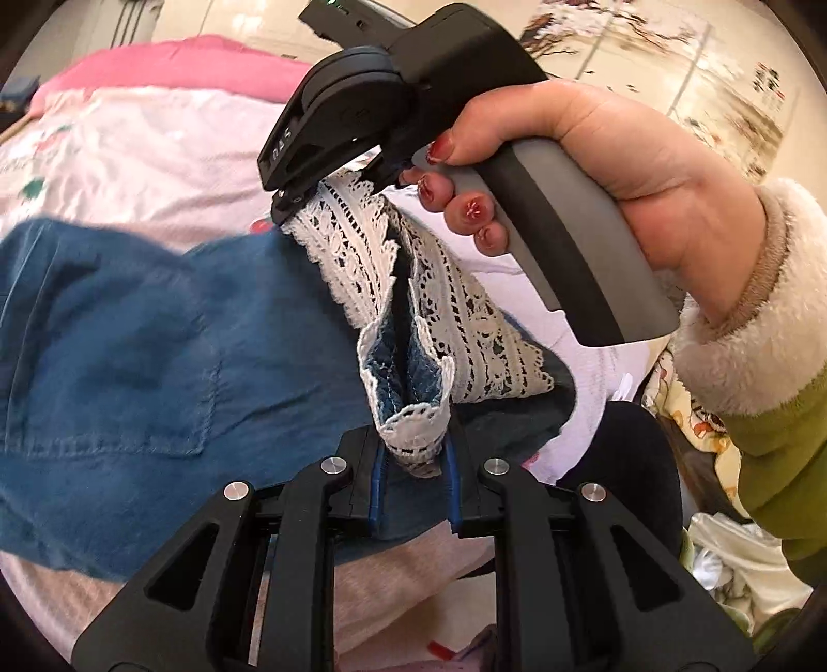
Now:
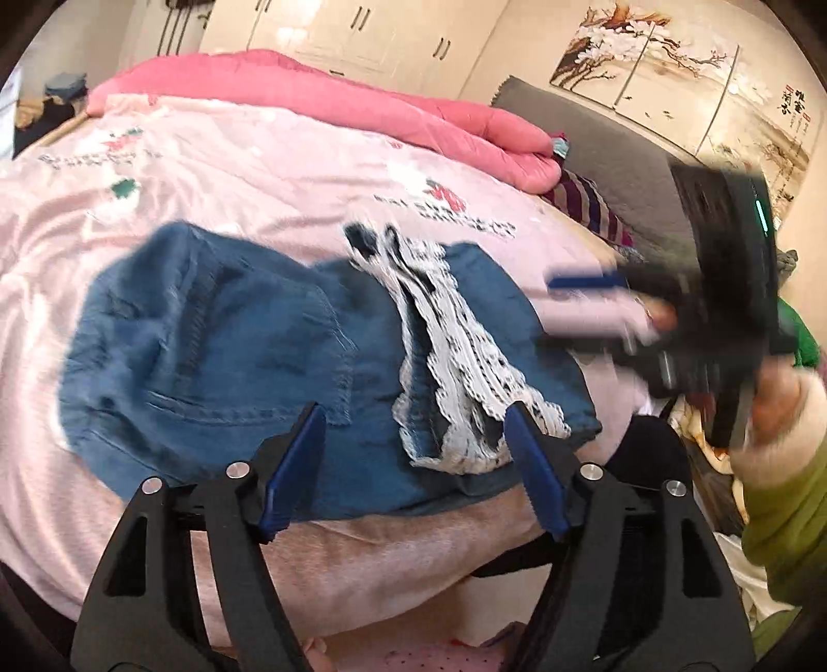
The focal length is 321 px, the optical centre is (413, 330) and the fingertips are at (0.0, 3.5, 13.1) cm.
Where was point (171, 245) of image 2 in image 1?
[19, 247]
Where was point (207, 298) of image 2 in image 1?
[39, 304]
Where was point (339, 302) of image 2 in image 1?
[211, 291]
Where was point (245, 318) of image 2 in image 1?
[88, 322]
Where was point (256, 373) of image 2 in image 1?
[89, 391]
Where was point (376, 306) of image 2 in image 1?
[255, 292]
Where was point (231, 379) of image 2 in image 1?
[60, 400]
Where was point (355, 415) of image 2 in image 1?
[217, 438]
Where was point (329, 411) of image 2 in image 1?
[177, 436]
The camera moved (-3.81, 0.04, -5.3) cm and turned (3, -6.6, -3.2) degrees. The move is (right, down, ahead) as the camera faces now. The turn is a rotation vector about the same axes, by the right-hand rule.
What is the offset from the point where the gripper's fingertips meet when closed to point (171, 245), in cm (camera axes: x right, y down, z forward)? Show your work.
Same point in image 1: (19, 247)
Lens distortion: too large to triangulate
Depth ≈ 12.1 cm
Right of the camera ≈ -12.0 cm
Down from the camera ≈ -4.2 cm
Offset = (right, down, depth) - fingertips = (-12.0, -4.2, 12.1) - (0.0, 3.5, 13.1) = (-12.0, -7.7, -1.0) cm
Is that point where the fingertips would close? no
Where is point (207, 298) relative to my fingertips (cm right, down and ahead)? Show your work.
Same point in image 1: (39, 304)
Lens distortion: too large to triangulate
Depth ≈ 12.9 cm
Right of the camera ≈ -9.8 cm
Down from the camera ≈ -1.5 cm
Offset = (right, down, depth) - fingertips = (-9.8, -1.5, 12.9) - (0.0, 3.5, 13.1) = (-9.8, -5.0, -0.2) cm
Is that point where the fingertips would close? no
